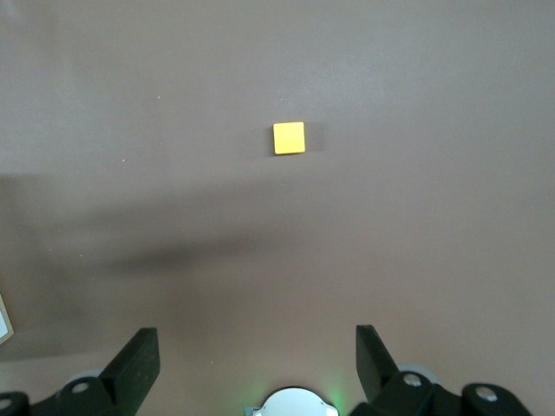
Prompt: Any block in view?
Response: Yes.

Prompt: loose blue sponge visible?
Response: No.

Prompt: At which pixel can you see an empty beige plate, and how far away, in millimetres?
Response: This image doesn't seem to have an empty beige plate in it.

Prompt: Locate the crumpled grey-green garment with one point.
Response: There isn't a crumpled grey-green garment in this view.

